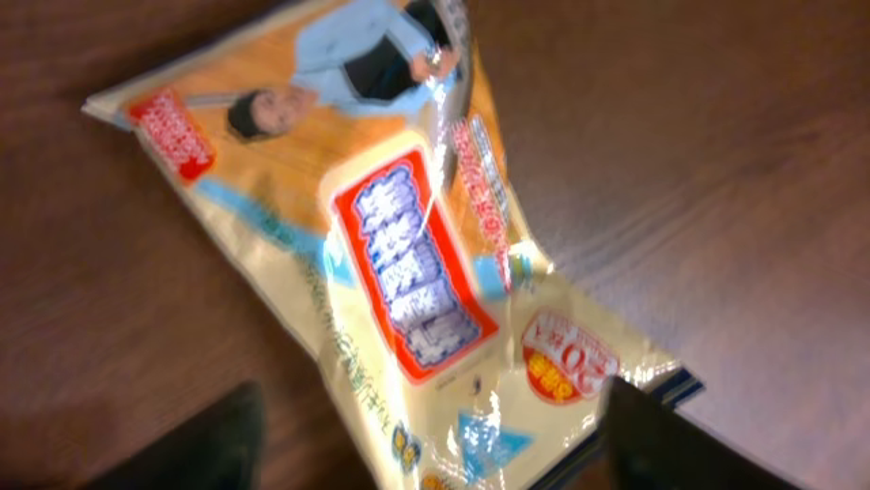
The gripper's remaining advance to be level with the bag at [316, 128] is 7.3 cm.
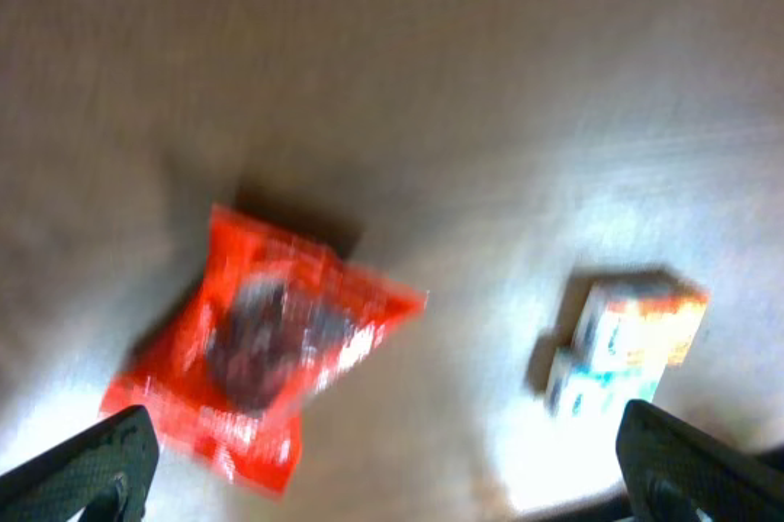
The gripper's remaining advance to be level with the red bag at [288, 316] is 12.1 cm.
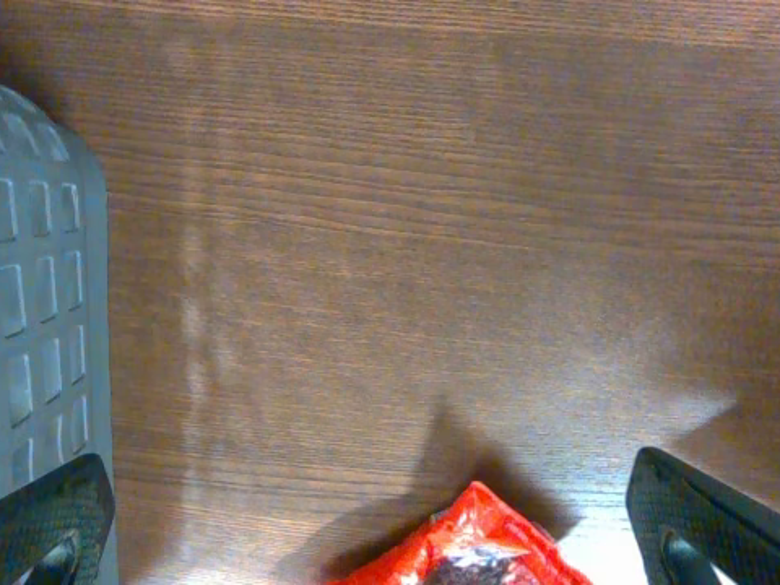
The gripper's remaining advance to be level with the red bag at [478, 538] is 11.9 cm.
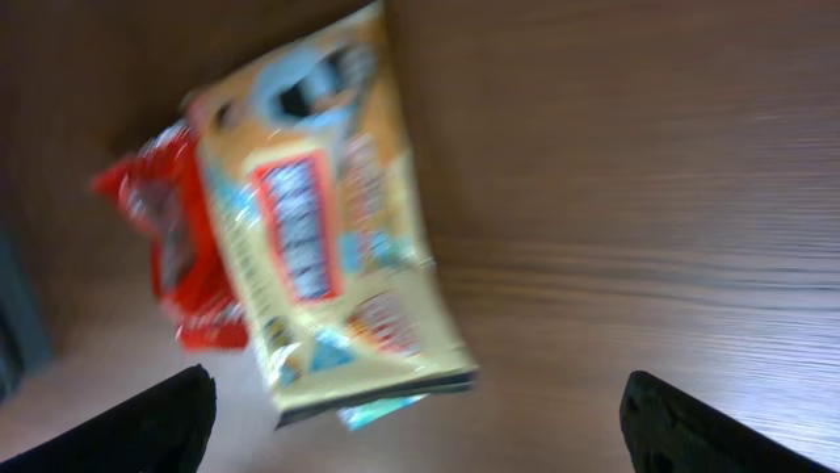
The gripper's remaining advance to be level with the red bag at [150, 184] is 19.5 cm.
